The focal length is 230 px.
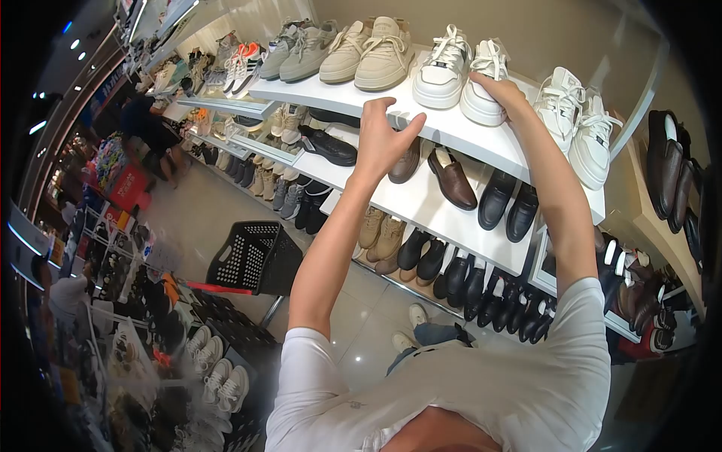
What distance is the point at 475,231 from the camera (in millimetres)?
691

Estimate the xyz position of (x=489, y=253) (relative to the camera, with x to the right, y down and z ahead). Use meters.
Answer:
(0.396, 0.094, 0.649)

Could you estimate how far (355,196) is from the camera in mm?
313

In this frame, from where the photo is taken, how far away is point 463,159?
72.3cm

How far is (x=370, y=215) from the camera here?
107.3 cm

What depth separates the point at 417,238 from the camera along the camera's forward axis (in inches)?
40.18

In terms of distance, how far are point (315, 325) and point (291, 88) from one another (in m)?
0.556

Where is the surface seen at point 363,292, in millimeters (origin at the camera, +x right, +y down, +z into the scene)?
(-1, 483, 1582)

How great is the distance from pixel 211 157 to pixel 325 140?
1.659 meters

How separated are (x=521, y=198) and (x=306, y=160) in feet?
2.725

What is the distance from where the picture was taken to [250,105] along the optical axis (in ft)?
2.449

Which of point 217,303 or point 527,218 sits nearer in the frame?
point 527,218

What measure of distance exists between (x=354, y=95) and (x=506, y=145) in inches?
13.03

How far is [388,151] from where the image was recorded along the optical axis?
0.983 ft

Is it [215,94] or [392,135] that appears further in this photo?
[215,94]

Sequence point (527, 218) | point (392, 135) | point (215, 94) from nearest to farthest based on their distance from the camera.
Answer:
point (392, 135) → point (527, 218) → point (215, 94)

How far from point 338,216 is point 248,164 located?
1623 mm

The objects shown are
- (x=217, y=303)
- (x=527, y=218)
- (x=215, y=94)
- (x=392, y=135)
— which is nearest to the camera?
(x=392, y=135)

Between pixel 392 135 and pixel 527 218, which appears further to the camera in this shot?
pixel 527 218

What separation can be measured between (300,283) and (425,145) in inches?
29.18

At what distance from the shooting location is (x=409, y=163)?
0.765 metres

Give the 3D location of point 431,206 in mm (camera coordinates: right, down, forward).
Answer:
(228, -55, 756)

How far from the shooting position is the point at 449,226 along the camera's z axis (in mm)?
709
